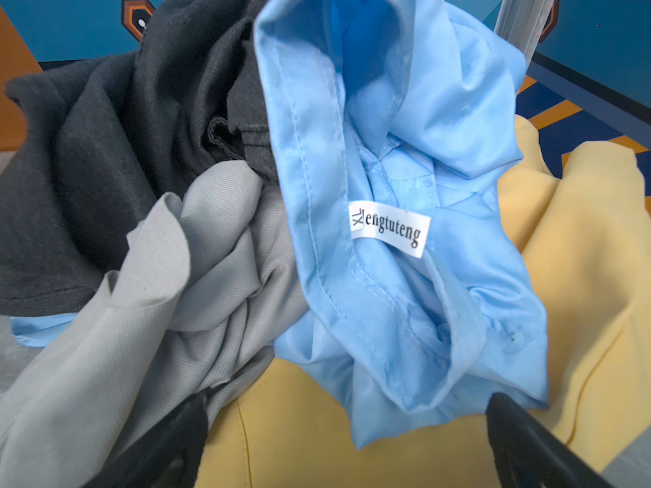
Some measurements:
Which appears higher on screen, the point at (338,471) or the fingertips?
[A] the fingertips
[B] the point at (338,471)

[A] the fingertips

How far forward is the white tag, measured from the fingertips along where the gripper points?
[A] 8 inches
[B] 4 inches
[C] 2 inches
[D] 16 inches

[C] 2 inches

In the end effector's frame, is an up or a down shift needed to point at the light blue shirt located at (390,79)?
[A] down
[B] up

[B] up

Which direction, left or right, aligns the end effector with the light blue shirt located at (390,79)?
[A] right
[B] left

[A] right

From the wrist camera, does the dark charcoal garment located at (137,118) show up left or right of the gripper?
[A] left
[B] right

[A] left

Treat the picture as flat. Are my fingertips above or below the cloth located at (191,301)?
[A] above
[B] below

[B] below

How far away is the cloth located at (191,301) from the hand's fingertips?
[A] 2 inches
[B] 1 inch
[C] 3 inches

[C] 3 inches

